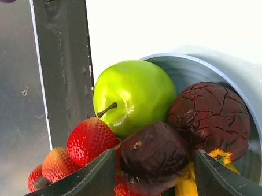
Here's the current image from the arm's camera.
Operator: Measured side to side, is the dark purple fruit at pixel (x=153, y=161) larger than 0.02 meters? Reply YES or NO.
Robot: YES
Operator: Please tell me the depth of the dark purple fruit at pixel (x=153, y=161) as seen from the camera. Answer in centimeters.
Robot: around 14.6 centimeters
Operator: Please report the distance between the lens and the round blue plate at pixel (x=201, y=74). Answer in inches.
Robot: around 8.3 inches
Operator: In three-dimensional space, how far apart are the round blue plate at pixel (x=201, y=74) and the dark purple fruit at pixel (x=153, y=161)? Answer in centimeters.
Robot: around 10.6 centimeters
